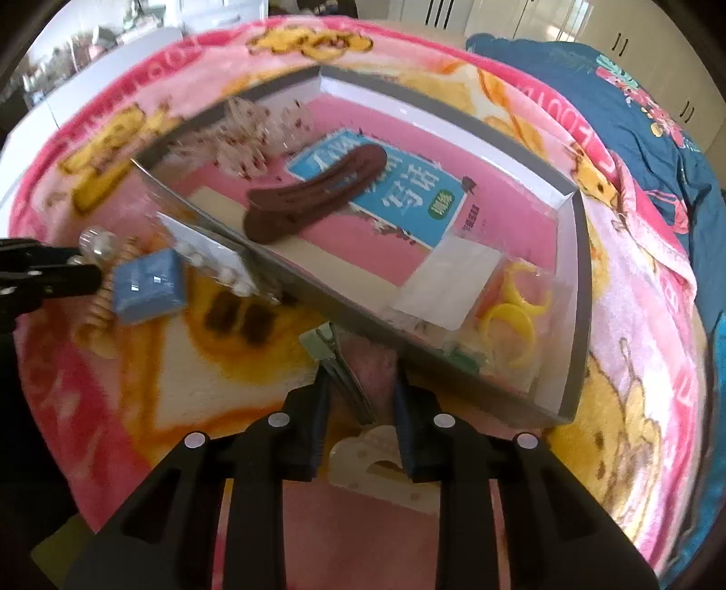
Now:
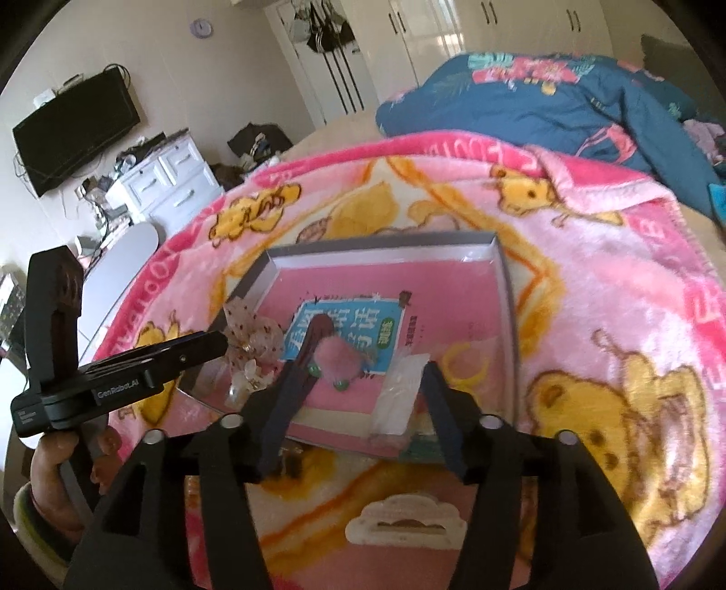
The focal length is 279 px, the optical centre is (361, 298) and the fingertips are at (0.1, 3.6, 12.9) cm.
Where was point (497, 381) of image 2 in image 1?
[552, 328]
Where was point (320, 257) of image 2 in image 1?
[380, 99]
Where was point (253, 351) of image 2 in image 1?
[263, 140]
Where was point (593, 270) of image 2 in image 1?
[632, 285]
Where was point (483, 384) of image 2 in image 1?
[543, 322]
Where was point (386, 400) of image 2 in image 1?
[433, 277]
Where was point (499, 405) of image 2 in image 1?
[552, 355]
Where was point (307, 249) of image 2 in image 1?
[369, 85]
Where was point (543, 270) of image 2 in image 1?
[597, 252]
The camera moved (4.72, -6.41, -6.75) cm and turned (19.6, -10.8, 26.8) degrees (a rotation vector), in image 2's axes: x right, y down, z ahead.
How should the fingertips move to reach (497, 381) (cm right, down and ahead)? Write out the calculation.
Match in image 1: (552, 328)
Lens distortion: too large to triangulate
Estimated depth ≈ 18.0 cm
Right of the camera ≈ 9.9 cm
Down from the camera ≈ 6.1 cm
Offset = (right, down, depth) − fingertips = (9.9, 6.1, 18.0) − (0.1, 3.6, 12.9) = (9.8, 2.5, 5.1) cm
Between the fingers? no
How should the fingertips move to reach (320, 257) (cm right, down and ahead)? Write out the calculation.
Match in image 1: (380, 99)
Lens distortion: too large to triangulate
Estimated depth ≈ 35.8 cm
Right of the camera = (x − centre x) × depth / focal length = (320 − 361) × 35.8 / 279 = -5.3 cm
Down from the camera = (y − centre y) × depth / focal length = (257 − 298) × 35.8 / 279 = -5.3 cm
Offset = (right, down, depth) − fingertips = (-5.3, -5.3, 35.8) − (0.1, 3.6, 12.9) = (-5.4, -8.9, 22.9) cm
Between the fingers? no
